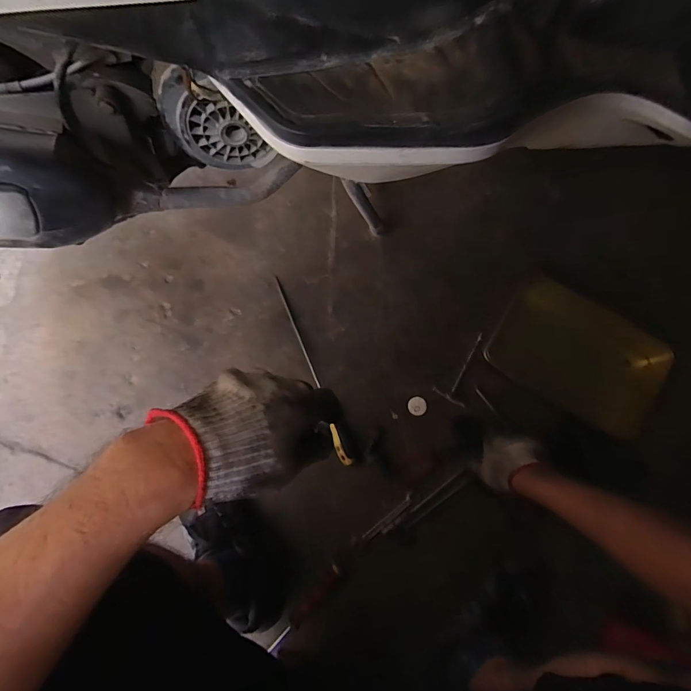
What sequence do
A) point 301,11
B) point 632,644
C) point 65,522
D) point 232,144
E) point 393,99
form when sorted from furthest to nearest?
point 632,644
point 232,144
point 393,99
point 301,11
point 65,522

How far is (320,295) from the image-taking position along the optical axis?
2.621ft

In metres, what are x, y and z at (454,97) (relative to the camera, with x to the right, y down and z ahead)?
(0.099, -0.225, 0.343)

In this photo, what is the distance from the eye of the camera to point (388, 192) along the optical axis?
87.4cm

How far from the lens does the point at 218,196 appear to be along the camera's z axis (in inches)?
21.04

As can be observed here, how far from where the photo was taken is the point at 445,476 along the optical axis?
0.708 metres

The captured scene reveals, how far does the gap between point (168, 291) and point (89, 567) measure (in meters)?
0.685

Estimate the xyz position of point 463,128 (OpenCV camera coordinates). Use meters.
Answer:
(0.107, -0.196, 0.342)

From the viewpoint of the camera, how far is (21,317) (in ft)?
2.549

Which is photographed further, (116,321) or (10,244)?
(116,321)

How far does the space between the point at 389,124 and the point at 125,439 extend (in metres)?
0.325

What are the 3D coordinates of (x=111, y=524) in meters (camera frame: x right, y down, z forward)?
(-0.121, 0.092, 0.195)

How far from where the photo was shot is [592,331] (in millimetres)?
819

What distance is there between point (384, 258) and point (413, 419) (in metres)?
0.351

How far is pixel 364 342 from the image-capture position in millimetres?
778

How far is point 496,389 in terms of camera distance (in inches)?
30.23

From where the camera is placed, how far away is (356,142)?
1.132 ft

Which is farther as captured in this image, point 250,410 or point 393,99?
point 393,99

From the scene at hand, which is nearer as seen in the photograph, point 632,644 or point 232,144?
point 232,144

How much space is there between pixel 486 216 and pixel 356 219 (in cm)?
28.9

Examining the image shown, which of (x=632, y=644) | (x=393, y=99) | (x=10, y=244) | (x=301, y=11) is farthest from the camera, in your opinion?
(x=632, y=644)

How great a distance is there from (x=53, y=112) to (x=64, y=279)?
1.481 ft

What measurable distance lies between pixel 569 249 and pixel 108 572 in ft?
3.368
